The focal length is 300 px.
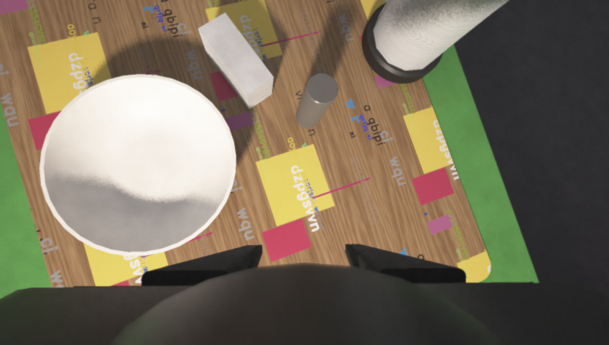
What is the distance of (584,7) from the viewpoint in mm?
1311

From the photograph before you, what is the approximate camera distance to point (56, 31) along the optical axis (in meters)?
0.29

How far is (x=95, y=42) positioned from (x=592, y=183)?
1.66 meters

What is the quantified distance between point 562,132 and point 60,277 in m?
1.61

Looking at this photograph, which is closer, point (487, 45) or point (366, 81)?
point (366, 81)

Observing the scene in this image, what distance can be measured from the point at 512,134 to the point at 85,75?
4.495 ft

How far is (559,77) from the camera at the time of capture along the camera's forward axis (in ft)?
4.09

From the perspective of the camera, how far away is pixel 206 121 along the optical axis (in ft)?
0.92

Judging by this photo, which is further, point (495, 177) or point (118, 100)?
point (495, 177)

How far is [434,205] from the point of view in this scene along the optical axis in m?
0.33

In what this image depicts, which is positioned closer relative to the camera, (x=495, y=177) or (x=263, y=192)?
(x=263, y=192)

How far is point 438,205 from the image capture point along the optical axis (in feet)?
1.07

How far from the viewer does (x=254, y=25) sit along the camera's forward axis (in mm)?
320

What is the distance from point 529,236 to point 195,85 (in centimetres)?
132.7

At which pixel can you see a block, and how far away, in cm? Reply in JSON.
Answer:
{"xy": [236, 60], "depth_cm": 26.9}

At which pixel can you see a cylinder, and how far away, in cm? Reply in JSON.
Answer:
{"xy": [316, 99], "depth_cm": 23.9}

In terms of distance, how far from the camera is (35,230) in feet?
0.88

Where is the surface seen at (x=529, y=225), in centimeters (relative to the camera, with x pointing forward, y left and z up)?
(114.8, -86.6, -20.3)

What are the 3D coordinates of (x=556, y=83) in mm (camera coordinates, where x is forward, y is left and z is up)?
(1243, -1051, 372)

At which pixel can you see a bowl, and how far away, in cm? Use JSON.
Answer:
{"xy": [137, 164], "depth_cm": 28.2}
